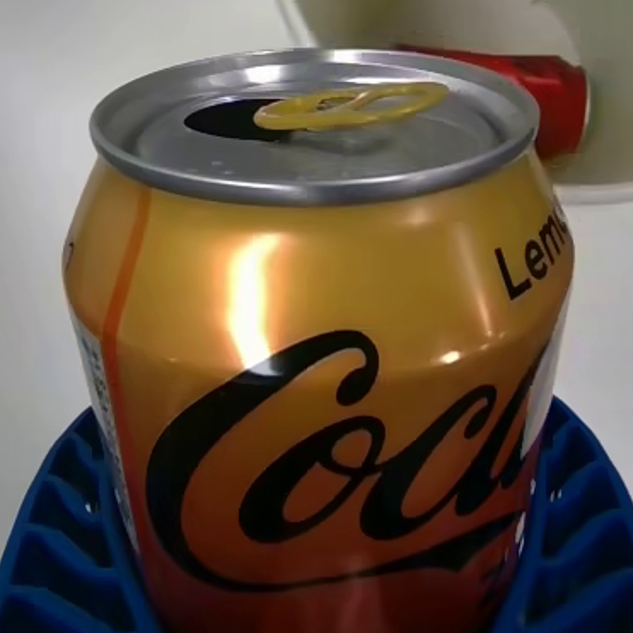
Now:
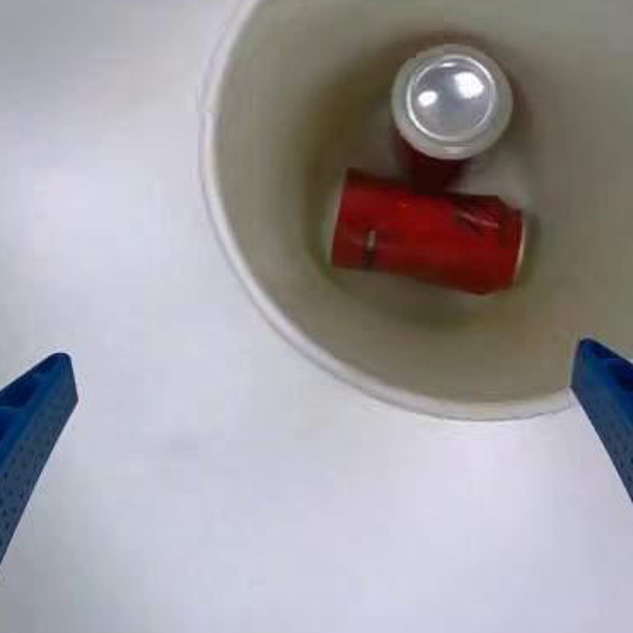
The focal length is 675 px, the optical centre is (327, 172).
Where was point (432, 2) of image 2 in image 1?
out of view
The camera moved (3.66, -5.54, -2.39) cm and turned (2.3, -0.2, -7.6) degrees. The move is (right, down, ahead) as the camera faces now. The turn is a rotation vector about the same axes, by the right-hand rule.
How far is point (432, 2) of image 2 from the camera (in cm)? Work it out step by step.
Match in image 1: out of view, so can't triangulate
Estimated depth ≈ 34.2 cm
